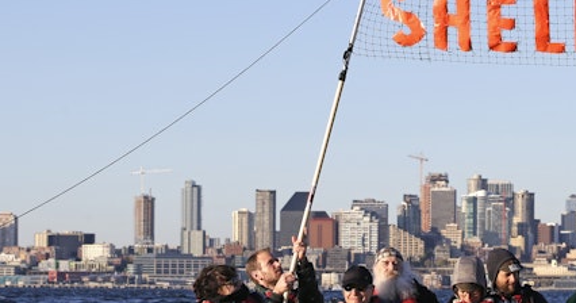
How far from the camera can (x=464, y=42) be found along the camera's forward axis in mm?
19970

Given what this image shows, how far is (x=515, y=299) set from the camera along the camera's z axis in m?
14.6

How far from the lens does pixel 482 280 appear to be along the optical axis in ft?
44.8

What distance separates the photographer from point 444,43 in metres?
19.9

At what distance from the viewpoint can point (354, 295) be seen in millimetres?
14583

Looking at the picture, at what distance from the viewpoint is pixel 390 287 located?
15275 mm

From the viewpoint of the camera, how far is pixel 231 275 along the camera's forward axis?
1459 cm

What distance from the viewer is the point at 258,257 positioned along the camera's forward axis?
1565cm

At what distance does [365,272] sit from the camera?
14494 millimetres
